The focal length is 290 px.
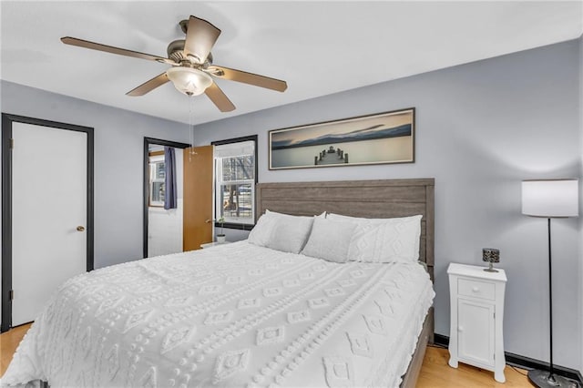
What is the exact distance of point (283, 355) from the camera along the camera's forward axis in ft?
3.34

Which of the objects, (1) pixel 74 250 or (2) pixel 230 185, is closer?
(1) pixel 74 250

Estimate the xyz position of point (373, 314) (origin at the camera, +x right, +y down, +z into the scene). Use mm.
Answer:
(394, 583, 1395)

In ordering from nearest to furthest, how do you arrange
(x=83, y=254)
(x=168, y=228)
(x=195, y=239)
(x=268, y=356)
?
(x=268, y=356), (x=83, y=254), (x=195, y=239), (x=168, y=228)

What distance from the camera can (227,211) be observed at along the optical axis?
453cm

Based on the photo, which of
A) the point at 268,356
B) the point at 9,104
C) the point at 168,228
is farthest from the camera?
the point at 168,228

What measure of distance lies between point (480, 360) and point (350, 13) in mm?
2650

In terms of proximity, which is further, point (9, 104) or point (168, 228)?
point (168, 228)

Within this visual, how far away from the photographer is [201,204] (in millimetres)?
4410

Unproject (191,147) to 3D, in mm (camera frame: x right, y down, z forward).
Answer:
(-1619, -762, 4684)

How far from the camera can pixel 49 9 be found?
1.78m

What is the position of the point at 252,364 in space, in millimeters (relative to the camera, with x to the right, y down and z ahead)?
(-130, 574, 969)

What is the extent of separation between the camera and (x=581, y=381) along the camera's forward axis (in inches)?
81.1

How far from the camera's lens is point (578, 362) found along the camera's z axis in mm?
2105

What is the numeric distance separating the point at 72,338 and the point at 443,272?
2757 millimetres

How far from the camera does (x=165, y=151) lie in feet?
17.2

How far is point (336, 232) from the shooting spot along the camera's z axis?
257 cm

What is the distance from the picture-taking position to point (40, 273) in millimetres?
3162

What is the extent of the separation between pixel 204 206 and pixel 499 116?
3.74 m

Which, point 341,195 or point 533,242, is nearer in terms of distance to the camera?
point 533,242

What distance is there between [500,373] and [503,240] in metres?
0.99

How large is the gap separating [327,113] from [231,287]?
7.71 feet

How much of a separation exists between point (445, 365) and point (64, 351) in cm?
262
